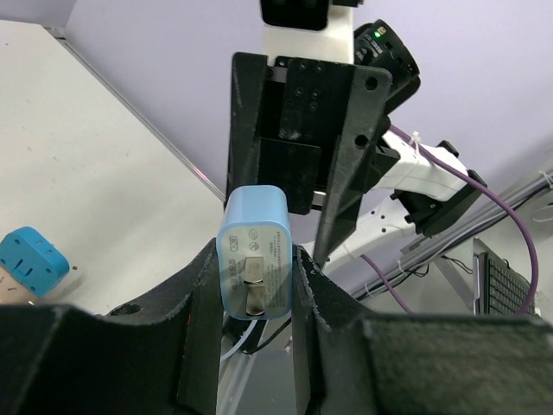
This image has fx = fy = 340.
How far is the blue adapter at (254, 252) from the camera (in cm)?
12.7
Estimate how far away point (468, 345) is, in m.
0.036
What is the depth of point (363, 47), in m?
0.264
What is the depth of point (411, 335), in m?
0.032
